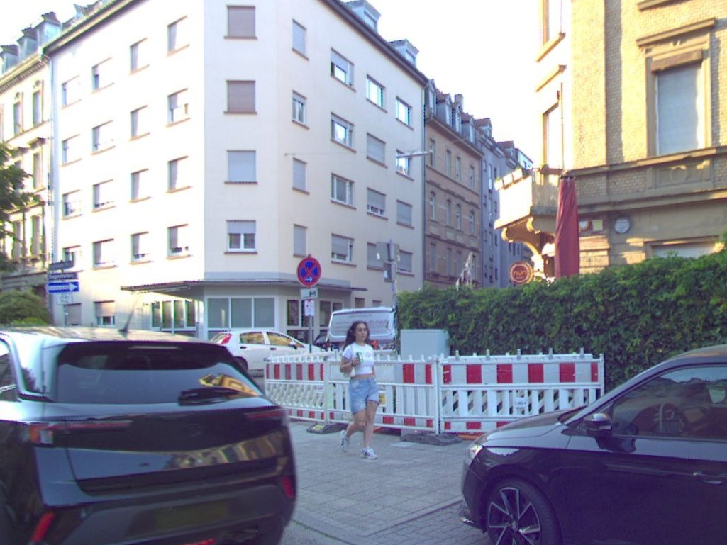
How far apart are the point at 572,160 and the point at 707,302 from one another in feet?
32.0

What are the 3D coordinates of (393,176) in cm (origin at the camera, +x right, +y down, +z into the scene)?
(180, -523, 3998)

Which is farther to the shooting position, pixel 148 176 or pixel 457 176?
pixel 457 176

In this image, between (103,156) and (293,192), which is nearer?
(293,192)

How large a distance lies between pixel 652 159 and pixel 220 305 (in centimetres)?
1892

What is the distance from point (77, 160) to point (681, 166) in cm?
3235

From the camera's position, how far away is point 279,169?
97.8ft

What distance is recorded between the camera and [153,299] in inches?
1268

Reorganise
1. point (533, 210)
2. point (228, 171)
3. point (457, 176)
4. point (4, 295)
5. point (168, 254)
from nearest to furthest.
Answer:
point (533, 210) < point (228, 171) < point (168, 254) < point (4, 295) < point (457, 176)

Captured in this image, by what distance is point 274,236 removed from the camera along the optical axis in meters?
29.4

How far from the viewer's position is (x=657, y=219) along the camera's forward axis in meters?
15.4

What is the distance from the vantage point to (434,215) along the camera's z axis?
45745mm

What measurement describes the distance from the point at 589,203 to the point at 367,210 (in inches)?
836

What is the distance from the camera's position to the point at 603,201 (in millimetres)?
16277

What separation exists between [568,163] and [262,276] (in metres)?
15.4

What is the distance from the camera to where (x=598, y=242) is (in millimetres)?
16315

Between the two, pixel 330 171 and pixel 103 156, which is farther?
pixel 103 156

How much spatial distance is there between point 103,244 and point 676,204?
28.9 meters

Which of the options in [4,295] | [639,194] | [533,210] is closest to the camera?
[639,194]

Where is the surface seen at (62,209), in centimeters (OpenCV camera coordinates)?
(-1578, -320, 4005)

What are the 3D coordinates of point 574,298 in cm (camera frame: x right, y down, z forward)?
(277, 33, 902)

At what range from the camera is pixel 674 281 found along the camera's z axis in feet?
26.4

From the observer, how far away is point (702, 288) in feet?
25.6
